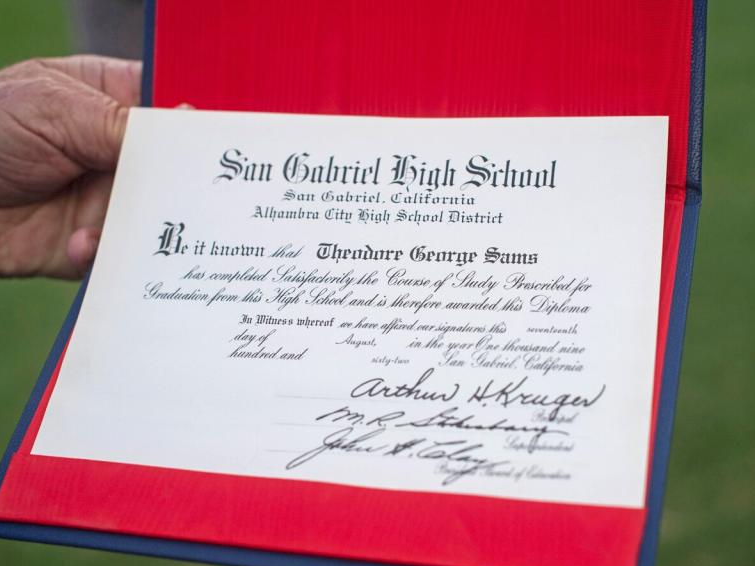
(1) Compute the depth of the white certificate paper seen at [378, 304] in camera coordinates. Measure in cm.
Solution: The camera is 51.8cm from the white certificate paper seen at [378, 304].
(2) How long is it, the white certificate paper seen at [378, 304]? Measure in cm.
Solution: About 21.3cm, I think.
